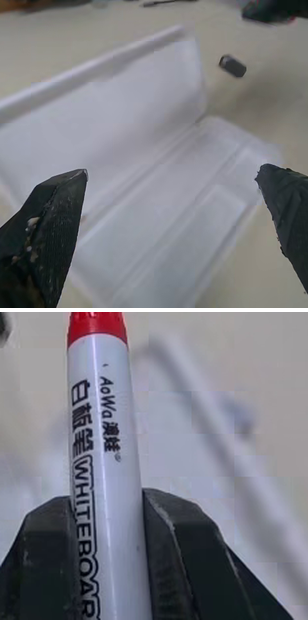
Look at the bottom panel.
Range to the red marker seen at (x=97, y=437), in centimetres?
9.9 cm

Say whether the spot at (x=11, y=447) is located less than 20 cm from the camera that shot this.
nope

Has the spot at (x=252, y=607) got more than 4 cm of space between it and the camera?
yep

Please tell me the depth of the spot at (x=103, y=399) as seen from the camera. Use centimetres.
10.4 cm

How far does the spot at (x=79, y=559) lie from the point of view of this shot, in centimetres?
8.6 cm

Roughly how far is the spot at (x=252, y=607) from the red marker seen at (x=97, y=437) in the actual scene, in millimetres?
44 mm

